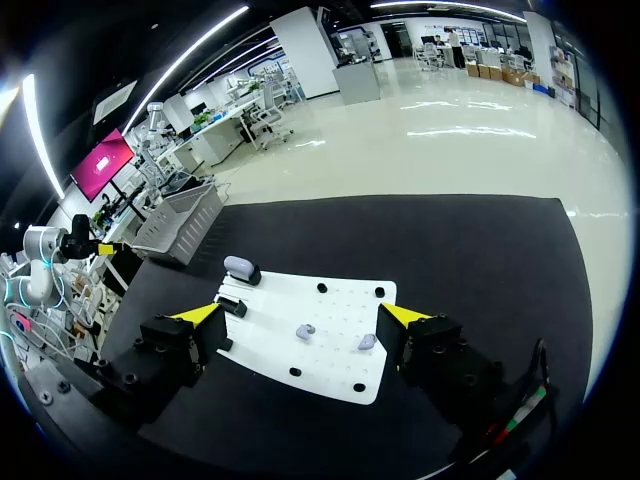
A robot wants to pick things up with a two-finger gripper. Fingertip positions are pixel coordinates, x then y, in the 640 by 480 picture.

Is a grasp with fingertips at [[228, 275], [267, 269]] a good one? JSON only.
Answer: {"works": true}

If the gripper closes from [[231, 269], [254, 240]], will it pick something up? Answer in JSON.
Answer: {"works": false, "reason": "slips"}

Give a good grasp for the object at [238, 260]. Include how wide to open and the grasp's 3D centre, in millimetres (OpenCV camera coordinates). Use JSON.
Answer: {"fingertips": [[236, 285], [252, 261]], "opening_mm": 50, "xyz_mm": [-106, 66, 339]}

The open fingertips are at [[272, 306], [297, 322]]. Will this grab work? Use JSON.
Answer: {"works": false, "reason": "misses"}

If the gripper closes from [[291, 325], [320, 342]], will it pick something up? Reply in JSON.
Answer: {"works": true}

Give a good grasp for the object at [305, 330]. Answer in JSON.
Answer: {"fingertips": [[295, 325], [318, 339]]}

